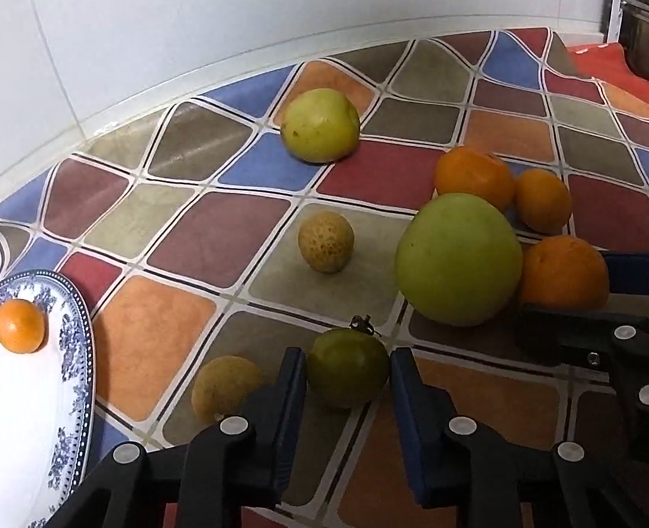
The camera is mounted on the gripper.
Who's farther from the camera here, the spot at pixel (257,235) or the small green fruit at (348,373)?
The spot at pixel (257,235)
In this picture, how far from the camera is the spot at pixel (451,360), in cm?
Approximately 12.9 cm
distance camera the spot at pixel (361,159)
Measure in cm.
Approximately 22.8 cm
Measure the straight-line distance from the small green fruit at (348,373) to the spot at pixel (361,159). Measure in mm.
Approximately 156 mm
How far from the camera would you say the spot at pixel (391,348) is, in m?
Approximately 0.137 m
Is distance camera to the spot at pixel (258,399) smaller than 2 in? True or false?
False
